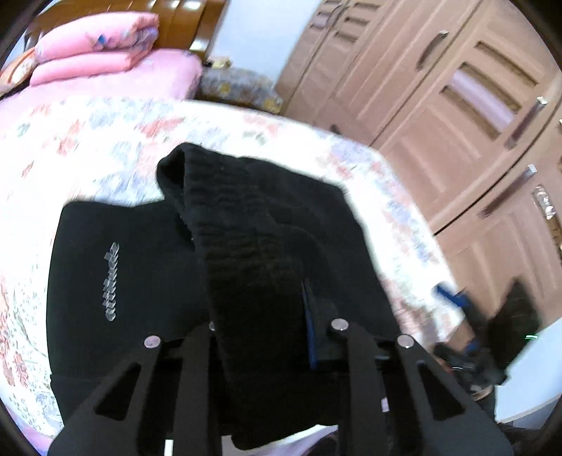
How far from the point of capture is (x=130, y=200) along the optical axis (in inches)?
7.77

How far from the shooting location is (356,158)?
520 millimetres

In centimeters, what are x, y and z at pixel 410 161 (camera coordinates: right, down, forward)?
(42.2, -23.1, 58.3)

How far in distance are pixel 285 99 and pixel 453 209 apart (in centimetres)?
127.3

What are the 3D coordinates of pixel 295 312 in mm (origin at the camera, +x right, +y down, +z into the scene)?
(6, 34, 87)

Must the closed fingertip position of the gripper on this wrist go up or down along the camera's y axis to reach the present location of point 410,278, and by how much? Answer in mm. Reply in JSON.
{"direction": "down", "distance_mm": 46}

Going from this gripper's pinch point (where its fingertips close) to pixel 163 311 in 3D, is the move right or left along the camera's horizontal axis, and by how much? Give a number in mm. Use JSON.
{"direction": "left", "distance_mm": 89}

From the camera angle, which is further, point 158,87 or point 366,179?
point 158,87

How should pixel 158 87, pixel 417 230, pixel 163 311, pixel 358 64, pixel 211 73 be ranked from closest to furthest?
1. pixel 163 311
2. pixel 417 230
3. pixel 158 87
4. pixel 358 64
5. pixel 211 73

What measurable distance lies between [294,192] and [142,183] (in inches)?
7.63

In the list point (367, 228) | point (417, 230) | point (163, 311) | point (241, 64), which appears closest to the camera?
point (163, 311)

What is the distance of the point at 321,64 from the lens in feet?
3.061

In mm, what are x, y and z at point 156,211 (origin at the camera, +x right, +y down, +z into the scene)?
(-114, -20, 176)

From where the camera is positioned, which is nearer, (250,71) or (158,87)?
(158,87)

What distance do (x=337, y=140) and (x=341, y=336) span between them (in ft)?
1.870

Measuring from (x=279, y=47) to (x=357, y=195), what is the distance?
153.5cm

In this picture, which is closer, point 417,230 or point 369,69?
point 417,230

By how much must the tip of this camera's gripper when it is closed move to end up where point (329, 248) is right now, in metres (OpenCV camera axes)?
(0.060, -0.016, 0.124)

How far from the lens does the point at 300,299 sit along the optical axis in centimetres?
9.1

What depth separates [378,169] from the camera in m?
0.552

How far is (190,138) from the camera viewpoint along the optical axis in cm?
30.1

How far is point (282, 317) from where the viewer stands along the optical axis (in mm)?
85

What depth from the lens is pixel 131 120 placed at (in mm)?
273

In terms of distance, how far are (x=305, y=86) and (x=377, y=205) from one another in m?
1.059

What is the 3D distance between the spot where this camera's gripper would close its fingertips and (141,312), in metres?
0.107

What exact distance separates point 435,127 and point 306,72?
0.938m

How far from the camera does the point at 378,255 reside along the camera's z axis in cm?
32.3
